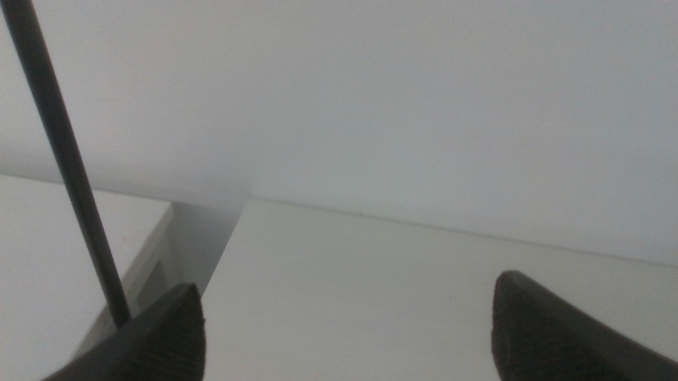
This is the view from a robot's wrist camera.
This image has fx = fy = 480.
How far is it, along the gripper's heading, from the fingertips to the thin dark rod seen at (64, 159)? Measure in cm. Format: JSON

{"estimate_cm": 26.2}

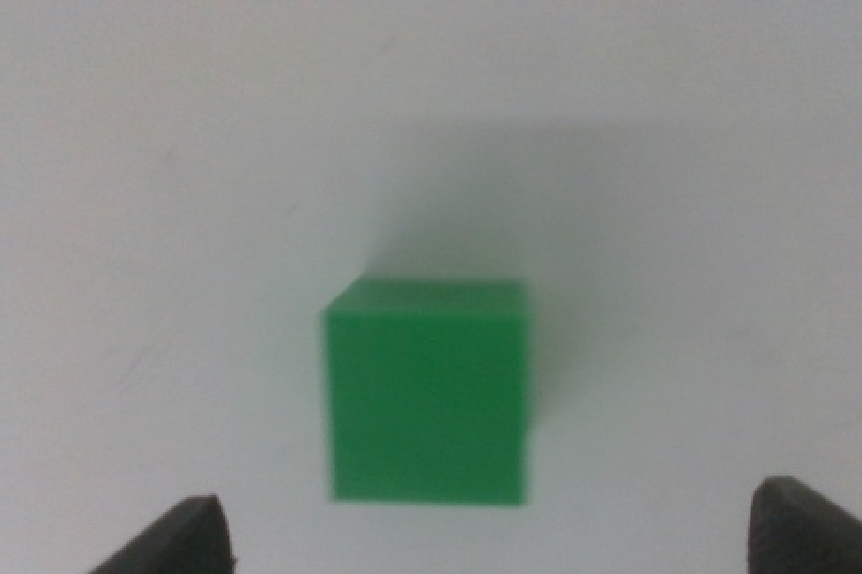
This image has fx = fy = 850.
How far is it, along the gripper's heading, from the fingertips to the green cube? Measure in cm. Format: JSON

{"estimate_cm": 8.5}

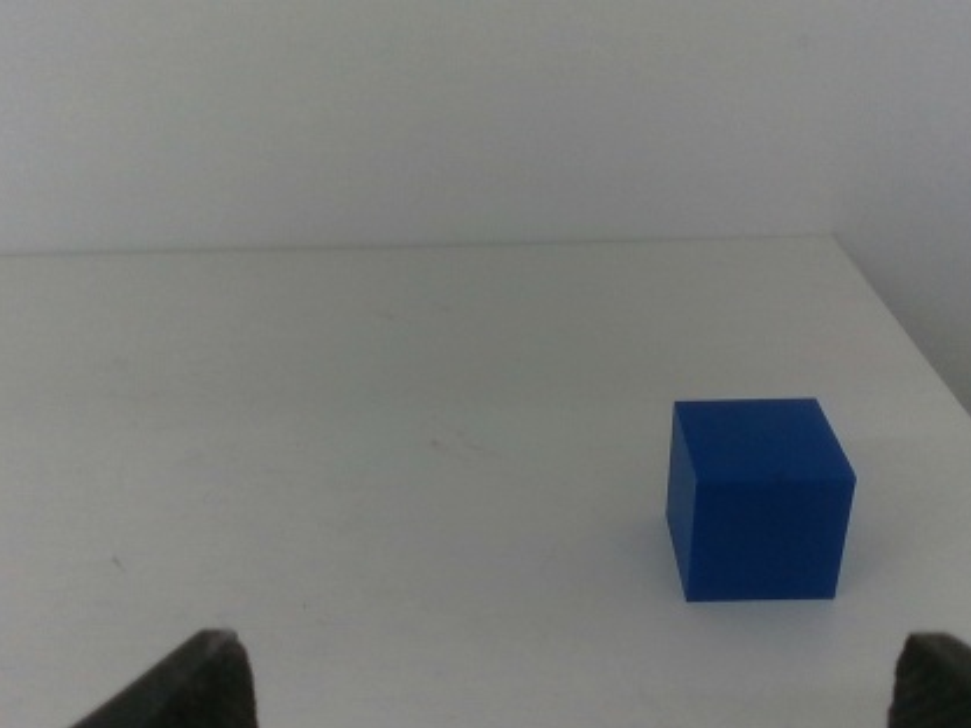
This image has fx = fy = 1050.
How far is it, along the gripper's heading, from the fingertips to the blue cube? Measure in cm. Format: JSON

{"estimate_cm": 21.1}

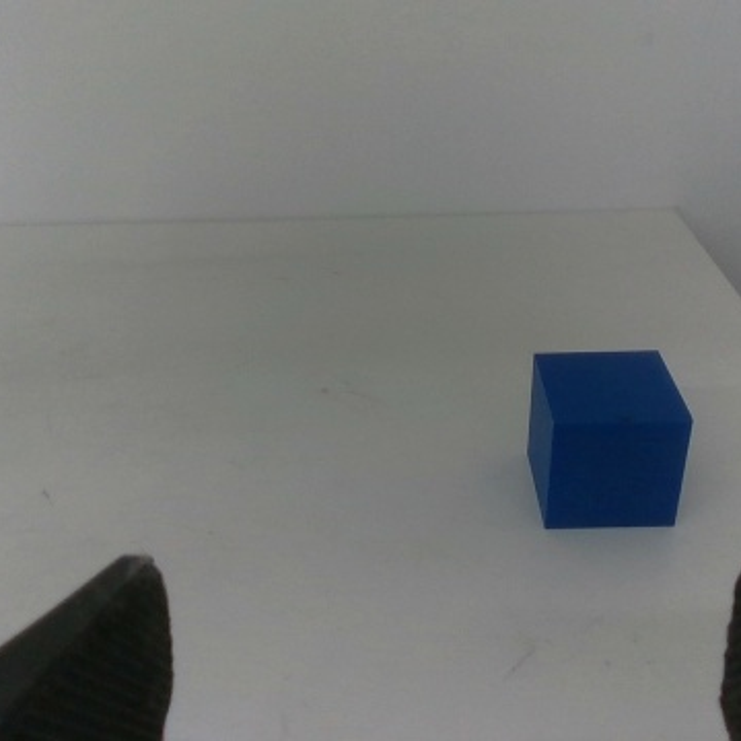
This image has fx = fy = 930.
How far is it, along the gripper's heading, from the fingertips to the blue cube? Measure in cm. Format: JSON

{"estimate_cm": 21.2}

